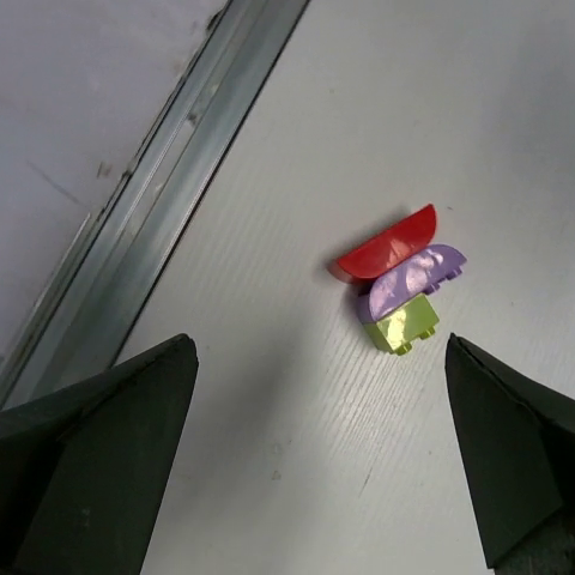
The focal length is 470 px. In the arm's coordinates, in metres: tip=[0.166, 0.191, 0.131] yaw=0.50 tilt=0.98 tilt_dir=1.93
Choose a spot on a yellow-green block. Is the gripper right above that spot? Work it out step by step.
Yellow-green block: pixel (412, 322)
Where the gripper would land: (284, 338)
Error right in the picture ≈ 0.066 m
Error up in the picture ≈ 0.010 m
Picture right, in the arm's axes = (cos(yaw), sin(yaw)) = (cos(0.50), sin(0.50)) = (0.878, 0.479)
Picture up, in the arm's axes = (-sin(yaw), cos(yaw)) = (-0.479, 0.878)
Move = error right * picture right + error up * picture up = 0.066 * (0.878, 0.479) + 0.010 * (-0.479, 0.878) = (0.053, 0.040) m
Goal = tip + move = (0.166, 0.191) + (0.053, 0.040) = (0.219, 0.231) m
Distance to move = sqrt(0.053^2 + 0.040^2) = 0.066 m
Lined up (within 0.02 m)? 0.066 >= 0.02, so no
